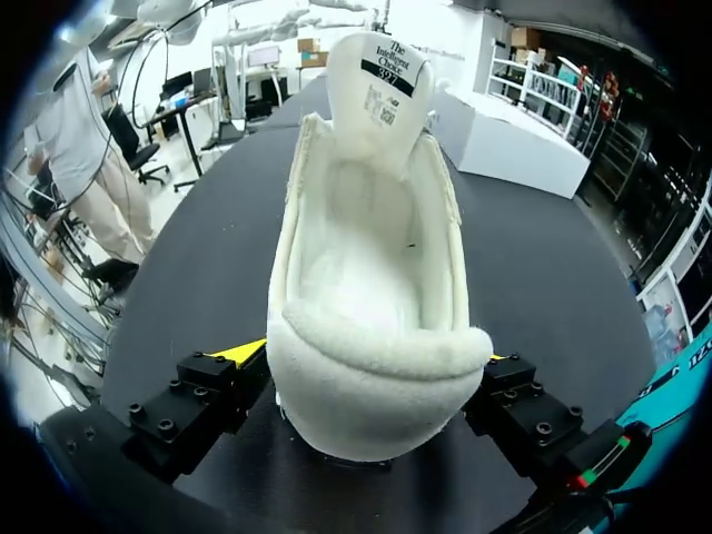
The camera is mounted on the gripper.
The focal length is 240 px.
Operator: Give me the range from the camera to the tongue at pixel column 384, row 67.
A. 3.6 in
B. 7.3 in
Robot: A.
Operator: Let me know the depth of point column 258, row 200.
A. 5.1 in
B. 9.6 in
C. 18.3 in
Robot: B.
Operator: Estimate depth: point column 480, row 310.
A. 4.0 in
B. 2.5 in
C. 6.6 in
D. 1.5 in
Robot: C.
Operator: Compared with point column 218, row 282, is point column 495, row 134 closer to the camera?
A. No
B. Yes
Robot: A.
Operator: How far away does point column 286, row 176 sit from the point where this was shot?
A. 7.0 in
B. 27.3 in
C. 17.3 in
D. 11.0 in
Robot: D.
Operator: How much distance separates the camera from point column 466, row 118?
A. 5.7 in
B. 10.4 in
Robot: B.
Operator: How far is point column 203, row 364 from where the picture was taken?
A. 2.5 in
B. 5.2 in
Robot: A.
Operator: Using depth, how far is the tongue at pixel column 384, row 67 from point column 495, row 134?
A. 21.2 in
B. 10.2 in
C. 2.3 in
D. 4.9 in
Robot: B.
